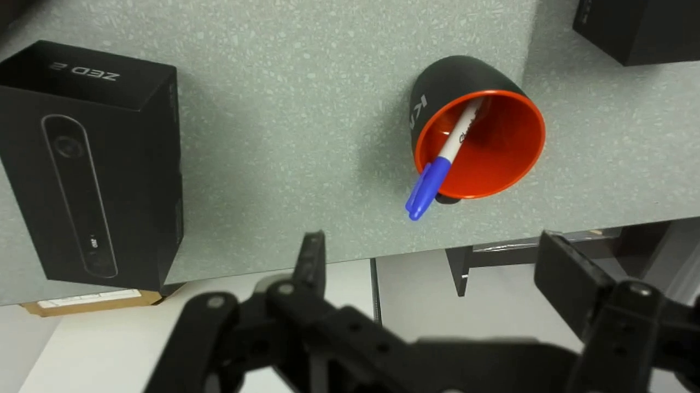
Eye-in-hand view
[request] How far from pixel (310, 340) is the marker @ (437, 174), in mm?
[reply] Just about 214 mm.
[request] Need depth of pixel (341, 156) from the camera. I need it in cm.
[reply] I'd estimate 38.7 cm.
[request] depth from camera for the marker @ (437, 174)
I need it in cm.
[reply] Roughly 29.0 cm.
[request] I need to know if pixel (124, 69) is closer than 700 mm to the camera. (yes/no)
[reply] yes
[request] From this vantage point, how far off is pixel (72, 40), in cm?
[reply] Looks like 31.0 cm.
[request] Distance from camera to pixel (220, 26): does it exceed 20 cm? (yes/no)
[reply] yes
